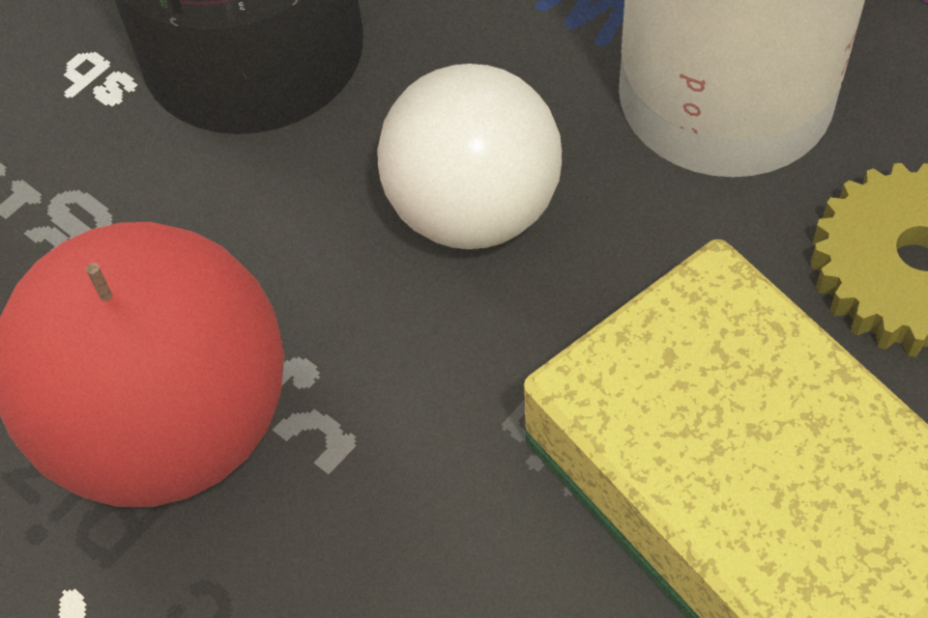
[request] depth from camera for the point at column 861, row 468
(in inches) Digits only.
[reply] 11.2
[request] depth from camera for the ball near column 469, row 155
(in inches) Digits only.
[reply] 12.4
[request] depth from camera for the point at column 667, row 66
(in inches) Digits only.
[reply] 13.1
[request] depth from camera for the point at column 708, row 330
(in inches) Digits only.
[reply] 11.9
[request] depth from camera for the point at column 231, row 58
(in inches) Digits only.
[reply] 13.6
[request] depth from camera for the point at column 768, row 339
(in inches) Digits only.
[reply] 11.8
